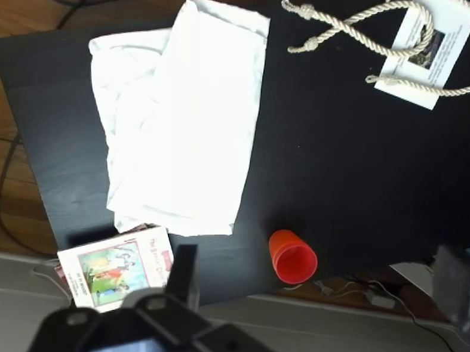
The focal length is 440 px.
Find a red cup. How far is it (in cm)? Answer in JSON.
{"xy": [291, 256], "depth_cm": 85.6}
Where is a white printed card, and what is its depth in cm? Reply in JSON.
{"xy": [454, 30], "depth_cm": 77.3}
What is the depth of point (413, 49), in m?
0.772
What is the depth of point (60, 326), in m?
0.104
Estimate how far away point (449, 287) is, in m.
0.147
